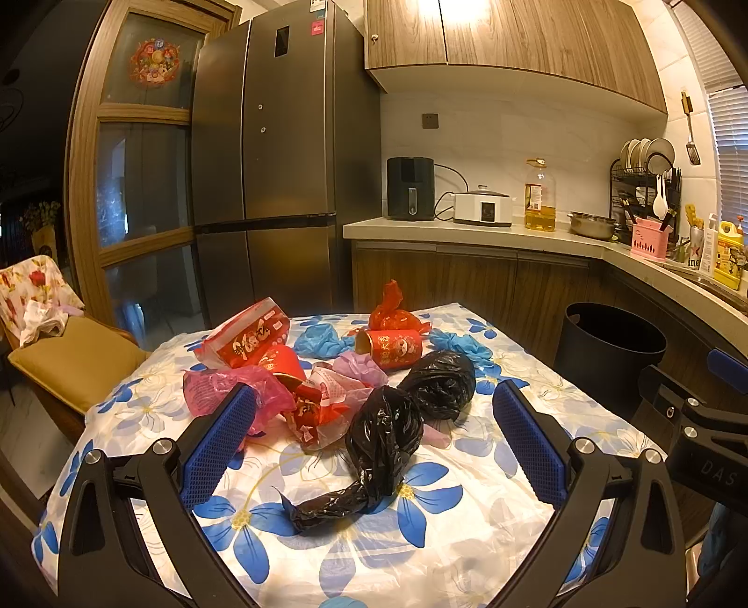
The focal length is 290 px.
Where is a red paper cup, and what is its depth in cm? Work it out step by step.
Position in the image: (393, 349)
Edges: (388, 330), (389, 369)
Apparent size = √((389 − 388)² + (369 − 330)²) = 39 px
True size ≈ 5.3 cm
Depth = focal length × true size ÷ apparent size = 290 × 5.3 ÷ 39 = 39.4 cm
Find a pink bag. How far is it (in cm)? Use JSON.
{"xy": [206, 387], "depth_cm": 23.6}
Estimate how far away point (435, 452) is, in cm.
27.2
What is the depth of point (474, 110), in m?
1.185
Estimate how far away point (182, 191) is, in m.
1.085
